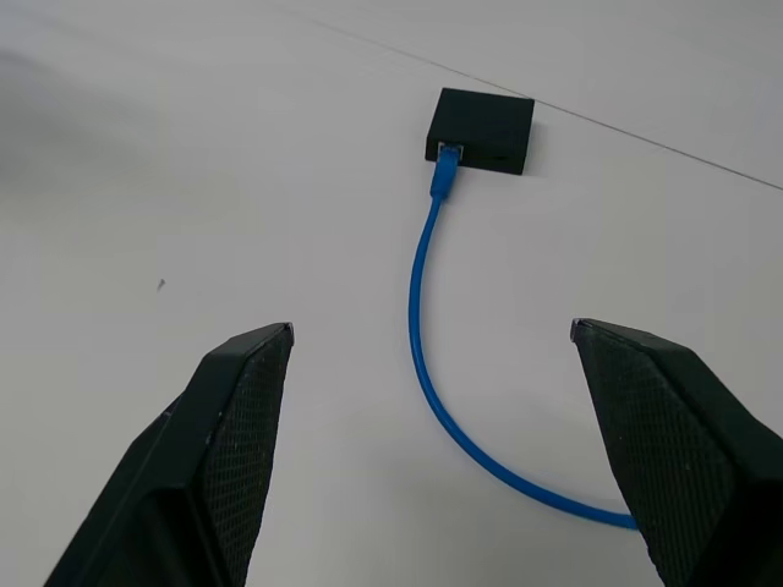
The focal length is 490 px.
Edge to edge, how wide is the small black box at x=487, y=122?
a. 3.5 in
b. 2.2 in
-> b.
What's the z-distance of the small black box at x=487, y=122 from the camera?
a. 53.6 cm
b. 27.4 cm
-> b.
